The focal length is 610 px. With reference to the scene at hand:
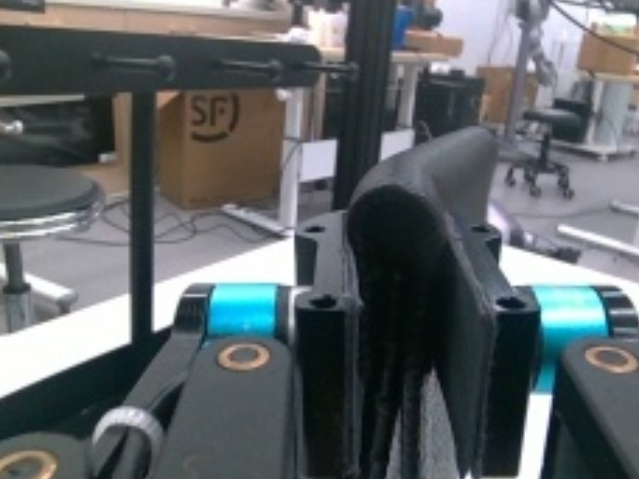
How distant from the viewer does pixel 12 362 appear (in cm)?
39.8

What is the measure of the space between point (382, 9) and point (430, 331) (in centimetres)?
137.5

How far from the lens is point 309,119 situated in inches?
95.55

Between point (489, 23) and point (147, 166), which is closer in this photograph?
point (147, 166)

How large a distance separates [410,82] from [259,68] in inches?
102.53

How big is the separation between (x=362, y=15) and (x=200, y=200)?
1.456 meters

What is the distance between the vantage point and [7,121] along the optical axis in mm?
1825

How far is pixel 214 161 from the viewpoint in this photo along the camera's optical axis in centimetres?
263.6

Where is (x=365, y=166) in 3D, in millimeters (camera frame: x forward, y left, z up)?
(1488, -114, 176)

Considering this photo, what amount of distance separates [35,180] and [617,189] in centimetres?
333.0

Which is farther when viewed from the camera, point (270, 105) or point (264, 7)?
point (264, 7)

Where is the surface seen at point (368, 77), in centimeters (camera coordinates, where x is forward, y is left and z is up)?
(140.8, -11.4, 37.2)

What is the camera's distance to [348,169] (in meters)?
1.491

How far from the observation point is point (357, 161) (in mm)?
1477

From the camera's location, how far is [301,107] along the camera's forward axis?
230.7 cm

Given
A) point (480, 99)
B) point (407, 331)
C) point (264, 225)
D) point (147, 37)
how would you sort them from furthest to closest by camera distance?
point (480, 99) > point (264, 225) > point (147, 37) > point (407, 331)

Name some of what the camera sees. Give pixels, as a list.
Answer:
- pouch (433, 247)

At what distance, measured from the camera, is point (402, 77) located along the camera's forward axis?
2.795 meters
